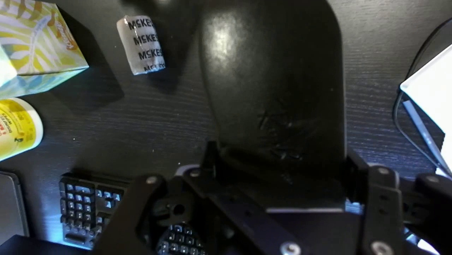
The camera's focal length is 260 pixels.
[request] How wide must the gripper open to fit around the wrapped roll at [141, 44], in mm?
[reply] Something like 50 mm.
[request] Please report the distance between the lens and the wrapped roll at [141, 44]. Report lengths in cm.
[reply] Depth: 36.5 cm.
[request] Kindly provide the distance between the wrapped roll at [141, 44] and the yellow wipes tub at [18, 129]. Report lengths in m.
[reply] They're about 0.290 m apart.
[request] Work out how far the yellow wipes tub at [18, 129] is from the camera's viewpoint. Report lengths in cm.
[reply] Approximately 45.6 cm.
